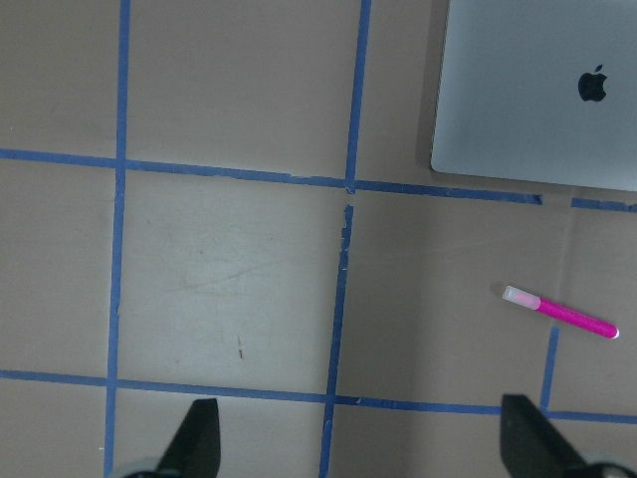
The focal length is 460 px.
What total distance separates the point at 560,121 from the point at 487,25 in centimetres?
12.3

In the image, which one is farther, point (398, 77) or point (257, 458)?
point (257, 458)

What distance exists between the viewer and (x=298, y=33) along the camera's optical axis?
0.462 m

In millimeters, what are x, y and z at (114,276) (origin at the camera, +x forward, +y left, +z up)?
(491, 222, -41)

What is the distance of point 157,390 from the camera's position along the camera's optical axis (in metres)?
0.508

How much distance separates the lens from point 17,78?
1.519 ft

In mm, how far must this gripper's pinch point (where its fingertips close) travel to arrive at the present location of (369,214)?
339

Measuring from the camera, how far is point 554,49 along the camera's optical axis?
0.462 m

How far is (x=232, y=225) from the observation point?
0.486 m

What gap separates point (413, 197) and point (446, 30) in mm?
170

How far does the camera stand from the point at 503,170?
0.476m

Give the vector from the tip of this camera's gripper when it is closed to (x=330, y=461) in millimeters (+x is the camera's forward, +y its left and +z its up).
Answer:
(362, 3, -195)

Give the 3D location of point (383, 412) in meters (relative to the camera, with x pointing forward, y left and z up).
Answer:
(0.516, -0.068, -0.196)

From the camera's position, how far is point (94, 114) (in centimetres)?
46.9

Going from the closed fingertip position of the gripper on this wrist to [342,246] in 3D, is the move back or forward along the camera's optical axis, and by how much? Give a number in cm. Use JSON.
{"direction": "forward", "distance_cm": 33.0}

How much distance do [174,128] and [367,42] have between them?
215mm

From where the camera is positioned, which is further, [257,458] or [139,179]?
[257,458]

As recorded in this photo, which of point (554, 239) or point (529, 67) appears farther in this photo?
point (554, 239)

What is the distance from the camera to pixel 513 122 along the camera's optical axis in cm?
47.0

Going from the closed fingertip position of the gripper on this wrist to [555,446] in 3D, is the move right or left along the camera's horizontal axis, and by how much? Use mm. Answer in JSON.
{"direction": "right", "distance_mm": 46}

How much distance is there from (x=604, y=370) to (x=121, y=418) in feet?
1.782

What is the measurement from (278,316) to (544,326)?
0.964 ft

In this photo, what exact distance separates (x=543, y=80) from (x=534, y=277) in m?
0.206

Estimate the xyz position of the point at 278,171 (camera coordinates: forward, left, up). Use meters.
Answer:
(0.480, 0.047, 0.069)

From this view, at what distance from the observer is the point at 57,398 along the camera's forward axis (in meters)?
0.507
